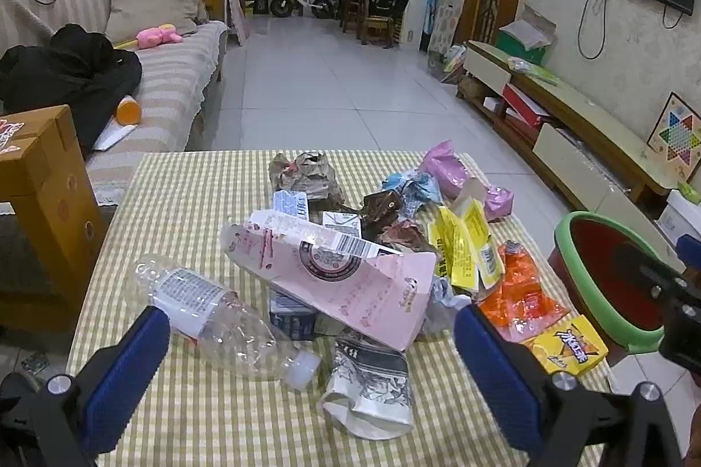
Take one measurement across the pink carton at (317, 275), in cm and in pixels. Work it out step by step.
Actual size ≈ 15.6 cm
Endpoints: (225, 250), (426, 305)
Size in pixels = sqrt((426 - 225)^2 + (305 - 250)^2) = 208 px
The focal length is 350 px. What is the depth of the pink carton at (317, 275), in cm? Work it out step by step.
Depth = focal length * actual size / size in pixels = 350 * 15.6 / 208 = 26.2 cm
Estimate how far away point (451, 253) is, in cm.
34.5
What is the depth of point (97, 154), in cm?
59.8
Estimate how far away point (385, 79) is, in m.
2.278
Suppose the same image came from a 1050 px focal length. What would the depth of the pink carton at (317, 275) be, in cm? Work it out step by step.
Depth = focal length * actual size / size in pixels = 1050 * 15.6 / 208 = 78.8 cm
